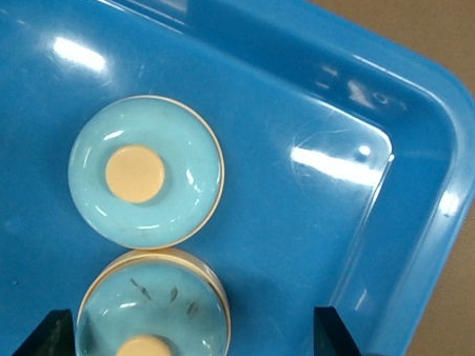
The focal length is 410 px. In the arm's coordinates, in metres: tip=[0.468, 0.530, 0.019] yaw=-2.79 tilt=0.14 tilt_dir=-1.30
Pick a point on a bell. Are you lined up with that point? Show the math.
Bell: at (154, 334)
Going straight down, the gripper lands at: (193, 315)
Gap right in the picture ~ -0.012 m
Gap up in the picture ~ 0.002 m
Picture right, in the arm's axes = (cos(yaw), sin(yaw)) = (cos(-2.79), sin(-2.79)) = (-0.939, -0.344)
Picture up, in the arm's axes = (-sin(yaw), cos(yaw)) = (0.344, -0.939)
Move = gap right * picture right + gap up * picture up = -0.012 * (-0.939, -0.344) + 0.002 * (0.344, -0.939) = (0.012, 0.002) m
Target = tip + move = (0.468, 0.530) + (0.012, 0.002) = (0.480, 0.532) m
Distance to move = sqrt(0.012**2 + 0.002**2) = 0.012 m
Lined up (within 0.02 m)? 0.012 < 0.02, so yes
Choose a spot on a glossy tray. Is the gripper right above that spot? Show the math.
Glossy tray: at (408, 186)
Going straight down, the gripper lands at: (193, 315)
Gap right in the picture ~ 0.090 m
Gap up in the picture ~ 0.051 m
Picture right, in the arm's axes = (cos(yaw), sin(yaw)) = (cos(-2.79), sin(-2.79)) = (-0.939, -0.344)
Picture up, in the arm's axes = (-sin(yaw), cos(yaw)) = (0.344, -0.939)
Move = gap right * picture right + gap up * picture up = 0.090 * (-0.939, -0.344) + 0.051 * (0.344, -0.939) = (-0.067, -0.079) m
Target = tip + move = (0.468, 0.530) + (-0.067, -0.079) = (0.401, 0.451) m
Distance to move = sqrt((-0.067)**2 + (-0.079)**2) = 0.104 m
Lined up (within 0.02 m)? 0.104 >= 0.02, so no
